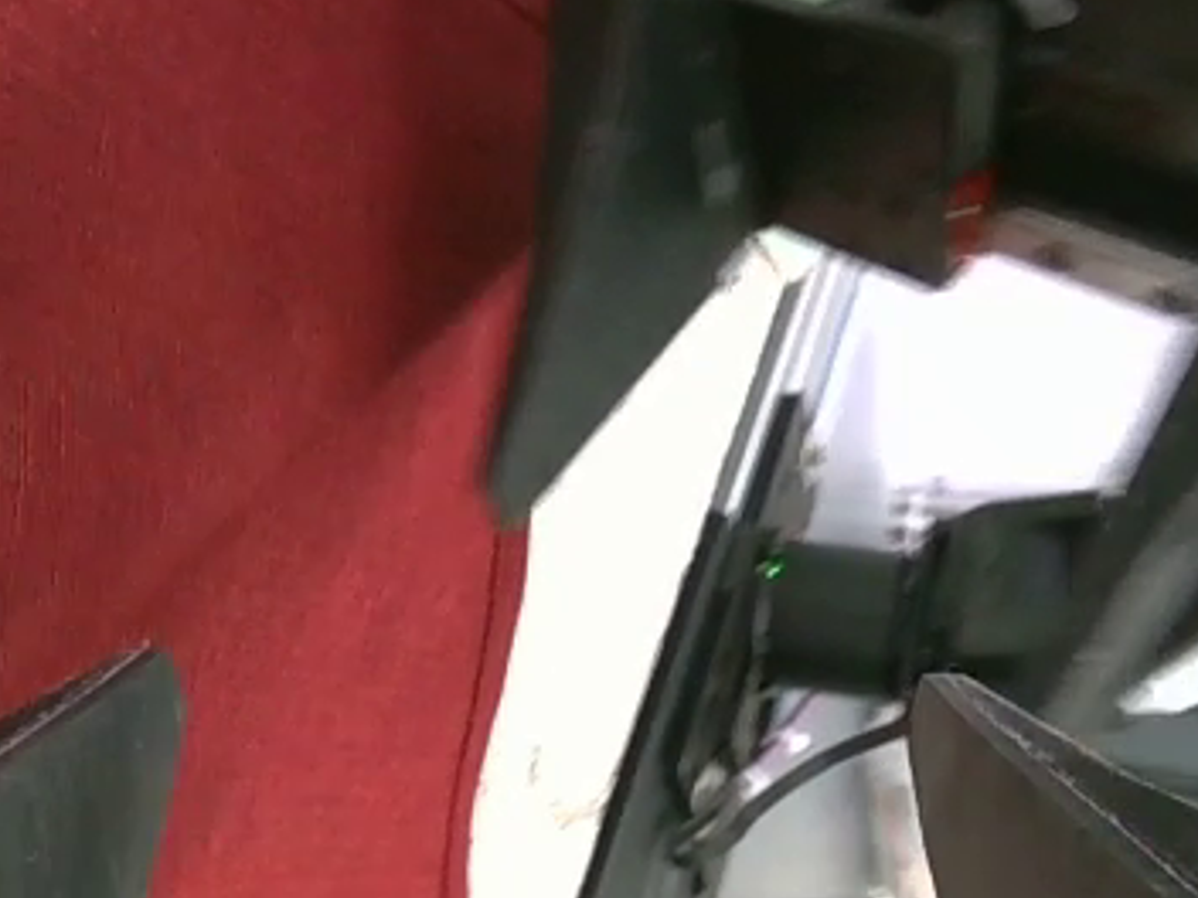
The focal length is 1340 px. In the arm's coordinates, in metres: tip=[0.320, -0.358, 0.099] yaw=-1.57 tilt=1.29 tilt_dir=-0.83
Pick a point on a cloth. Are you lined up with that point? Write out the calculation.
Cloth: pixel (18, 100)
Spot straight below the gripper: (6, 639)
Error right in the image ≈ 0.006 m
Error up in the image ≈ 0.070 m
Image right, in the arm's axes = (cos(yaw), sin(yaw)) = (cos(-1.57), sin(-1.57)) = (0.001, -1.000)
Image up, in the arm's axes = (-sin(yaw), cos(yaw)) = (1.000, 0.001)
Move = error right × image right + error up × image up = 0.006 × (0.001, -1.000) + 0.070 × (1.000, 0.001) = (0.070, -0.006) m
New position = tip + move = (0.320, -0.358) + (0.070, -0.006) = (0.390, -0.364) m
Distance to move = √(0.070² + (-0.006)²) = 0.070 m
Lined up (within 0.02 m)? 0.070 ≥ 0.02, so no
